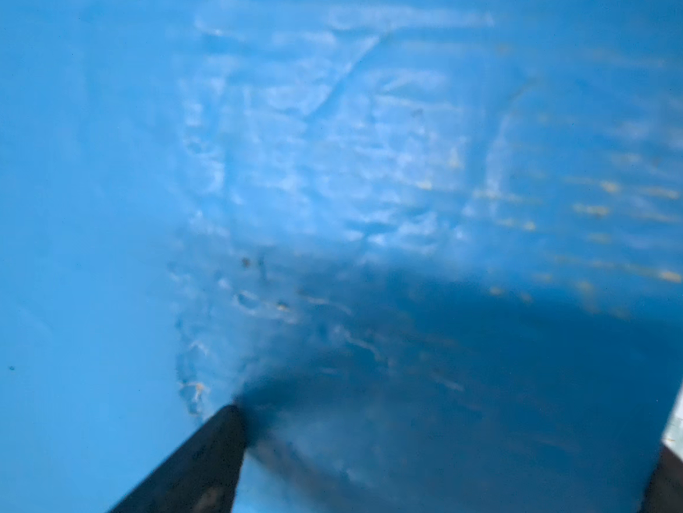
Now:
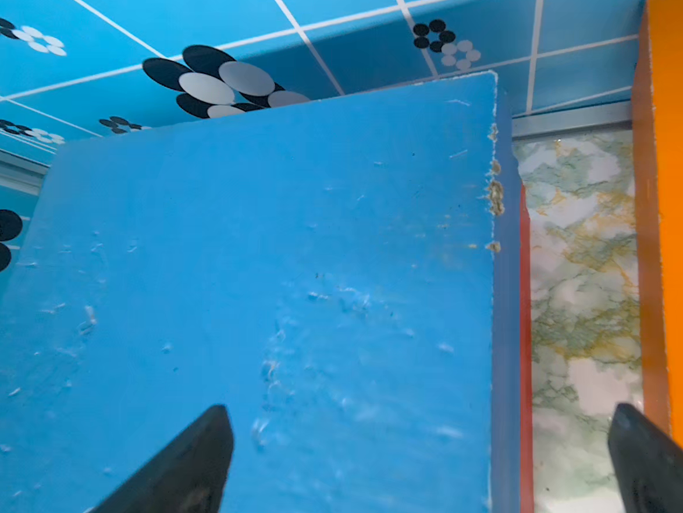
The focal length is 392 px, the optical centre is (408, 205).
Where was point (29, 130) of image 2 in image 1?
out of view
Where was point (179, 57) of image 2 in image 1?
out of view
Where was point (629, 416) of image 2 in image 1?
on the gripper
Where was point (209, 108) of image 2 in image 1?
out of view
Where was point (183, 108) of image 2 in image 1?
out of view
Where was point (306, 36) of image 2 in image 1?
out of view
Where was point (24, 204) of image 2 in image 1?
out of view
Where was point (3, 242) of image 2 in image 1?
out of view
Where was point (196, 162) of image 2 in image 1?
out of view
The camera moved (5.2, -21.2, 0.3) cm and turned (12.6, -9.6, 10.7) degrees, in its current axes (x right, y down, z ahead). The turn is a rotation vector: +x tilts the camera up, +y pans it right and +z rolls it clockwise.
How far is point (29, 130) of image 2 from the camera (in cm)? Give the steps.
Same point in image 1: out of view, so can't triangulate
Estimated depth ≈ 51.9 cm
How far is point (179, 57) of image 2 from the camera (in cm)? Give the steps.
Same point in image 1: out of view, so can't triangulate
Estimated depth ≈ 37.1 cm
